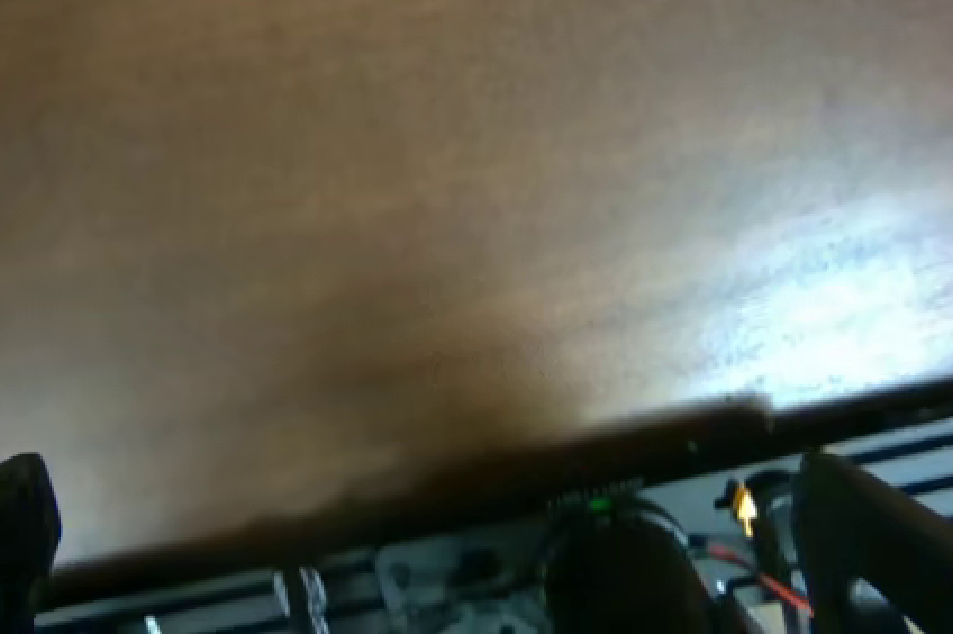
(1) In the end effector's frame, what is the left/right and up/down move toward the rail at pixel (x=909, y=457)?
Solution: 21.4 cm to the right and 14.7 cm down.
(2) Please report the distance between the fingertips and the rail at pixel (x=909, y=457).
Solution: 31.1 cm.
